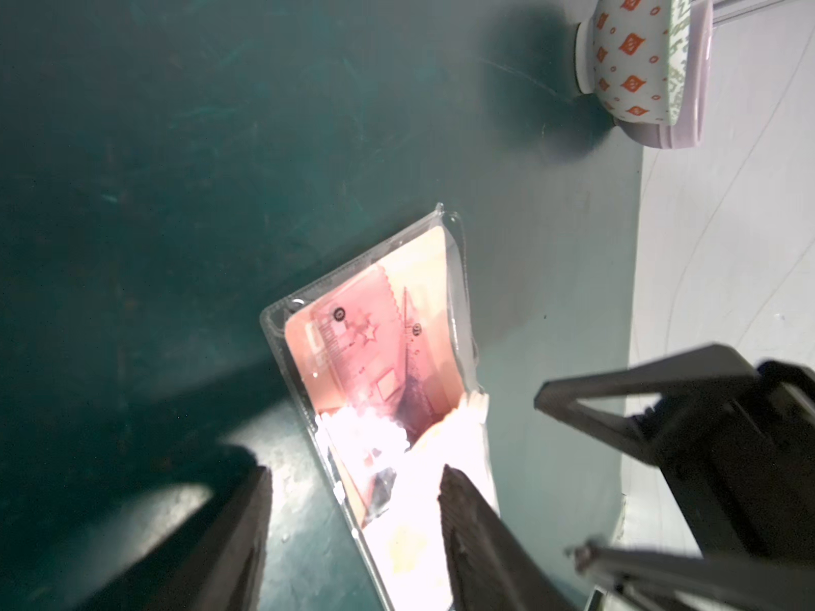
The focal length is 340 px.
Query: From the fingertips, how far forward (along the gripper axis) is the patterned bowl located at (631, 41)? Tell me briefly.
Result: The patterned bowl located at (631, 41) is 19.8 cm ahead.
Query: Would lining up on the patterned bowl located at (631, 41) mean heading right?
Result: yes
Query: Which way, up or down in the wrist camera picture, should the jaws move so they point straight at the patterned bowl located at (631, 41)? Tell me briefly.
Result: Up, as the camera sees it.
